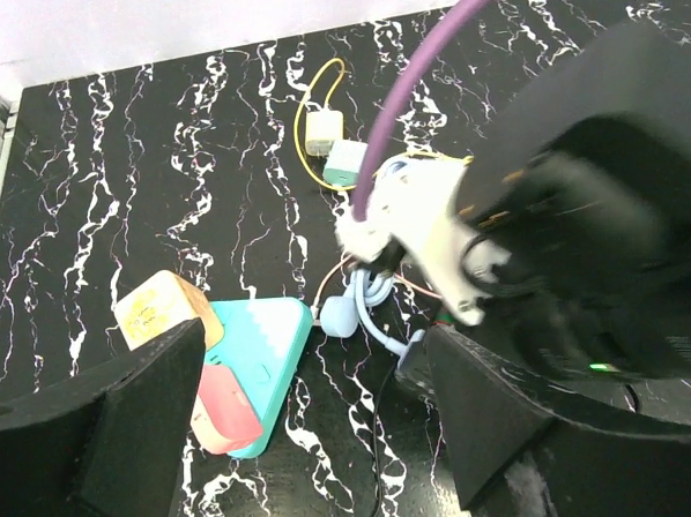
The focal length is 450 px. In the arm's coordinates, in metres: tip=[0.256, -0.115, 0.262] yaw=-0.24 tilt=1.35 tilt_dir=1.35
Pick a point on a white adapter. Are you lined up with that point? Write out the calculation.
White adapter: pixel (325, 124)
Where the gripper would land if lowered vertically: (346, 438)
Offset right in the image ≈ -0.018 m
Offset up in the image ≈ 0.327 m
Image right, in the arm's axes = (cos(yaw), sin(yaw)) = (cos(-0.24), sin(-0.24)) = (0.971, -0.238)
Image up, in the arm's axes = (-sin(yaw), cos(yaw)) = (0.238, 0.971)
Move = offset right × image right + offset up × image up = -0.018 × (0.971, -0.238) + 0.327 × (0.238, 0.971) = (0.060, 0.322) m
Goal = tip + move = (0.256, -0.115) + (0.060, 0.322) = (0.316, 0.207) m
Distance to move = √(0.060² + 0.322²) = 0.328 m
Lined up (within 0.02 m)? 0.328 ≥ 0.02, so no
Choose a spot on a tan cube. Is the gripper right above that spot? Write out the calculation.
Tan cube: pixel (165, 300)
Where the gripper would land if lowered vertically: (346, 438)
Offset right in the image ≈ -0.133 m
Offset up in the image ≈ 0.088 m
Image right, in the arm's axes = (cos(yaw), sin(yaw)) = (cos(-0.24), sin(-0.24)) = (0.971, -0.238)
Image up, in the arm's axes = (-sin(yaw), cos(yaw)) = (0.238, 0.971)
Move = offset right × image right + offset up × image up = -0.133 × (0.971, -0.238) + 0.088 × (0.238, 0.971) = (-0.108, 0.117) m
Goal = tip + move = (0.256, -0.115) + (-0.108, 0.117) = (0.148, 0.002) m
Distance to move = √((-0.108)² + 0.117²) = 0.159 m
Lined up (within 0.02 m)? 0.159 ≥ 0.02, so no
